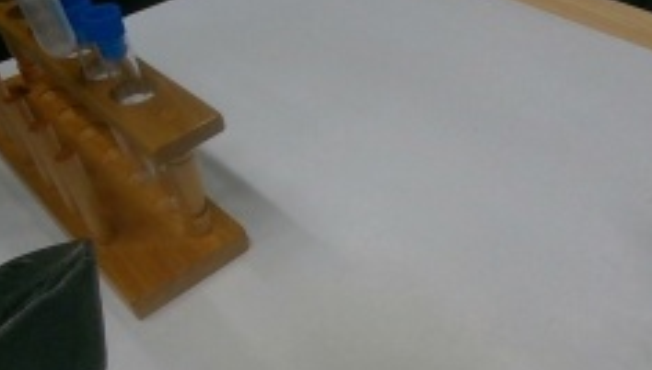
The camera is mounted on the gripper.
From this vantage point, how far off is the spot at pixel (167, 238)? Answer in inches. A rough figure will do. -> 12 in
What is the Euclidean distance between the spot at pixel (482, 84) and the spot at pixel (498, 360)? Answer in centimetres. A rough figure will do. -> 22 cm
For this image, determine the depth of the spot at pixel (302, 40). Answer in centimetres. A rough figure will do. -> 48 cm
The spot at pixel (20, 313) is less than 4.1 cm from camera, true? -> No
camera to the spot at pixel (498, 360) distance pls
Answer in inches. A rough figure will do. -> 10 in
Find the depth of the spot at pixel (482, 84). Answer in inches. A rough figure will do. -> 17 in
